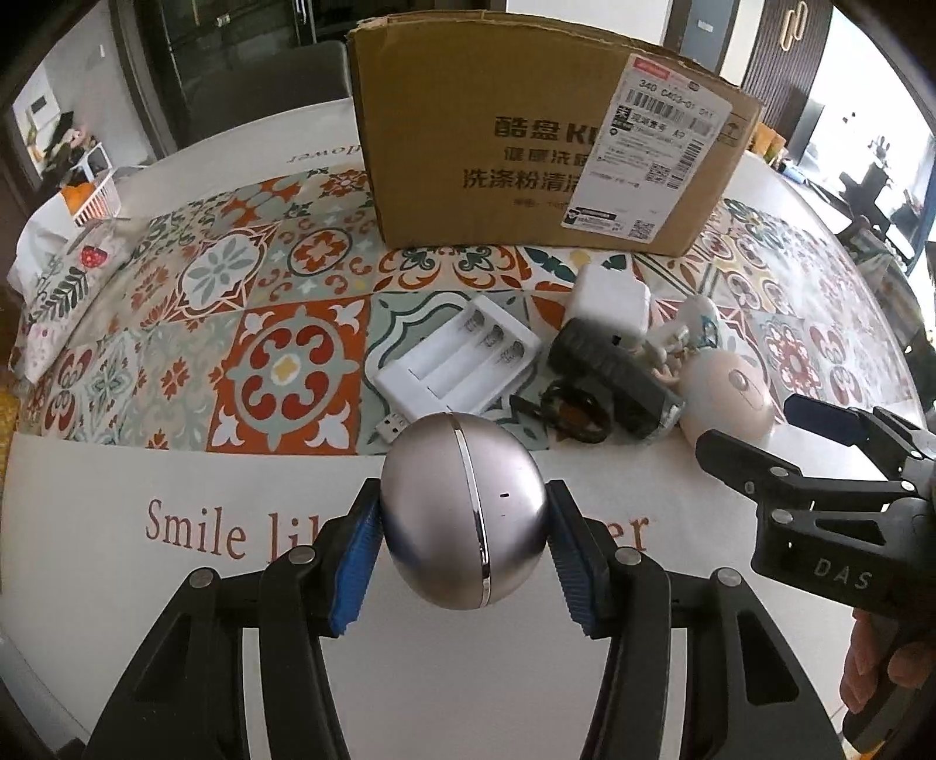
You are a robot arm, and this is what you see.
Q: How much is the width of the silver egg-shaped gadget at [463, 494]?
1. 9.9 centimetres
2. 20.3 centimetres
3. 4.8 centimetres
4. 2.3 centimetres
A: 3
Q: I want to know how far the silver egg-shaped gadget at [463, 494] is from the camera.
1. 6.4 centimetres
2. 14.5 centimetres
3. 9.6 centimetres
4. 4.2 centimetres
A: 3
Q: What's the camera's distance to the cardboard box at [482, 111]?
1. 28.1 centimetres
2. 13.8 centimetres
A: 2
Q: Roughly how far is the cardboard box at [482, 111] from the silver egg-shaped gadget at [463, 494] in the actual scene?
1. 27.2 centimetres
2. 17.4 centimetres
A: 2
